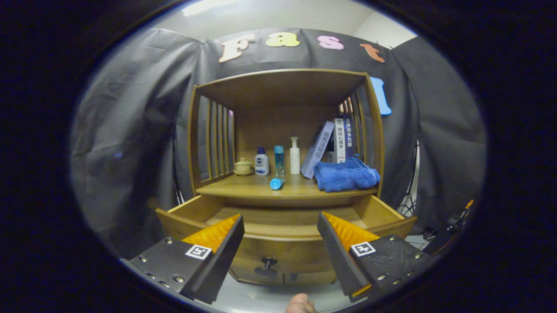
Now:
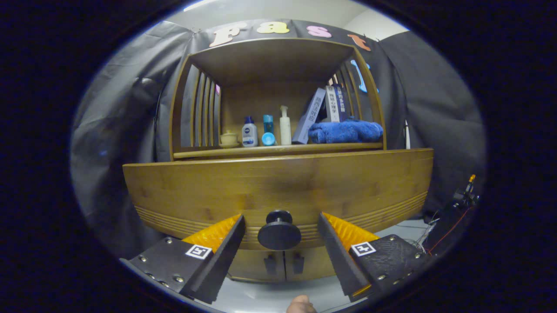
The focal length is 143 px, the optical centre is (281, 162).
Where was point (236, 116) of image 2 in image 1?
[250, 141]
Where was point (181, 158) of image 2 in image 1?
[202, 193]
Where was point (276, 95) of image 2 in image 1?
[287, 121]
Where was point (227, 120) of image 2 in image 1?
[241, 145]
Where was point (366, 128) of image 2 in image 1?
[362, 178]
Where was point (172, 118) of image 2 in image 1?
[189, 158]
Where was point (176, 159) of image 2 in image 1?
[197, 193]
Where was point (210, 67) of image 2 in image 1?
[220, 96]
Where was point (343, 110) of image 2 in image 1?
[349, 145]
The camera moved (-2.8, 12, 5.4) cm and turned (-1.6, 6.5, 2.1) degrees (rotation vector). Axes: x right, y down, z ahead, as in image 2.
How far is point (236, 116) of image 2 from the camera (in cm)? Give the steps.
In image 1: (250, 141)
Lens distortion: too large to triangulate
Depth by eye ≈ 61.9 cm
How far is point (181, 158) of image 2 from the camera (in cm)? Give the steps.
In image 1: (202, 193)
Lens distortion: too large to triangulate
Depth by eye ≈ 30.4 cm
